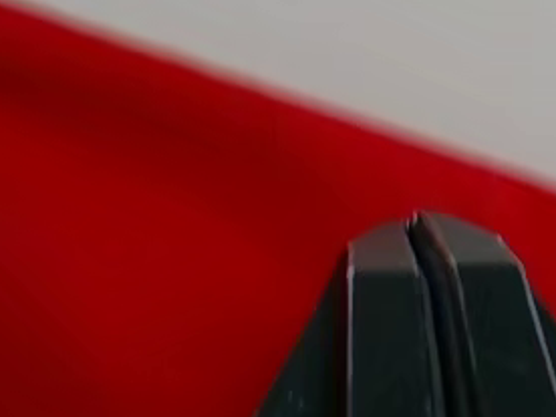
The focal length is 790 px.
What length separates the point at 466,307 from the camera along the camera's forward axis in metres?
0.066

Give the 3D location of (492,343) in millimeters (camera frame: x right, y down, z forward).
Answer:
(17, 11, 62)

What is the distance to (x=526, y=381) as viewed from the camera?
0.059 meters

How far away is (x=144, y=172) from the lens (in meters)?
0.117

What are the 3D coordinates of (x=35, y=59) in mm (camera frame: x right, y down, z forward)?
(-38, -23, 128)

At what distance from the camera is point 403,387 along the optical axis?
60mm

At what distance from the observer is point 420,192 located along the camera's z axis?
0.115m

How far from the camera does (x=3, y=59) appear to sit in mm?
128

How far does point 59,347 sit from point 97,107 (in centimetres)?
4.6

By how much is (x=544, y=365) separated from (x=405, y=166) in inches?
2.37

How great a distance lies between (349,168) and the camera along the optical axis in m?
0.116

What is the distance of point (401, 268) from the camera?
0.237ft

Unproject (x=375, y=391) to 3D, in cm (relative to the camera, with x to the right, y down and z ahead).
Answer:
(0.8, 1.4, 6.0)

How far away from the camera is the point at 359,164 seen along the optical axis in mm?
117

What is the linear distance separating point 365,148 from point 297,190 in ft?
0.046
